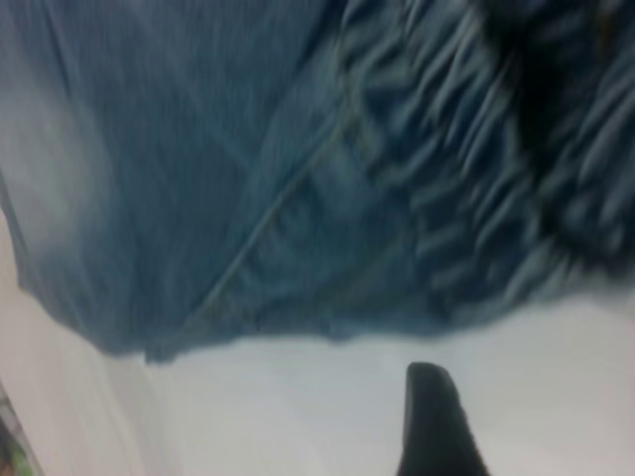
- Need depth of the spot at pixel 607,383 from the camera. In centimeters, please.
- 21.3 cm
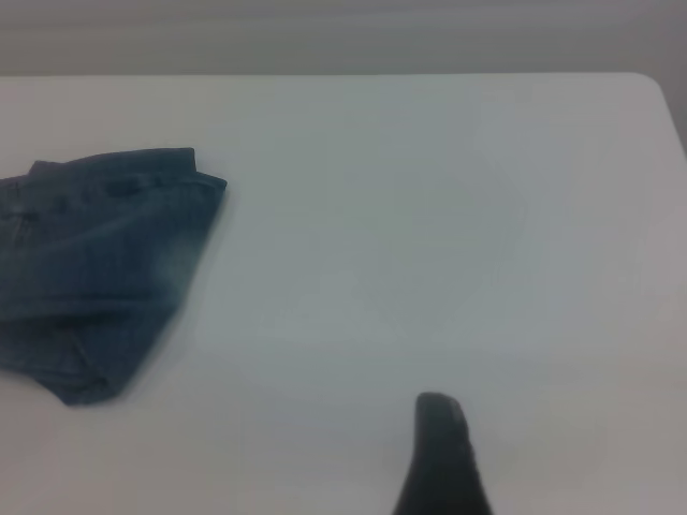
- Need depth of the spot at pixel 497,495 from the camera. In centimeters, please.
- 8.9 cm
